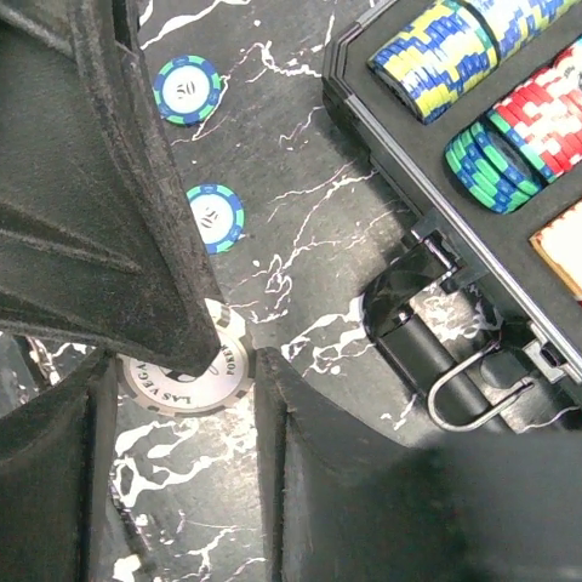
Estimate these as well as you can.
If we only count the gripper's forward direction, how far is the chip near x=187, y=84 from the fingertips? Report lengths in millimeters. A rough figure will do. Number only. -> 205
